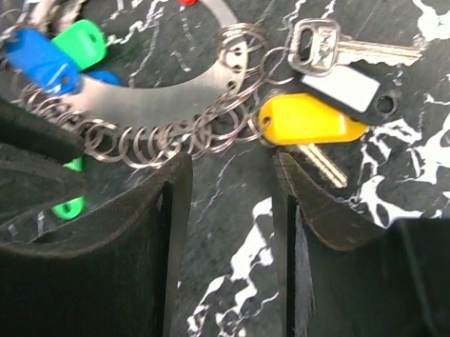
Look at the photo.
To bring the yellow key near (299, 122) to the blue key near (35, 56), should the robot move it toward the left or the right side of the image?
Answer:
left
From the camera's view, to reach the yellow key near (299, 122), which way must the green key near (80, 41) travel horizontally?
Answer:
right
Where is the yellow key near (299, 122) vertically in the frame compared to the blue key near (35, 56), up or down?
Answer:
down
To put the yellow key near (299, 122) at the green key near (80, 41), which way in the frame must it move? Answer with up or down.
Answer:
up
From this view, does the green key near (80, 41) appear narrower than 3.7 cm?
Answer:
yes
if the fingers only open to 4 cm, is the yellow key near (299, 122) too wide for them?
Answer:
no
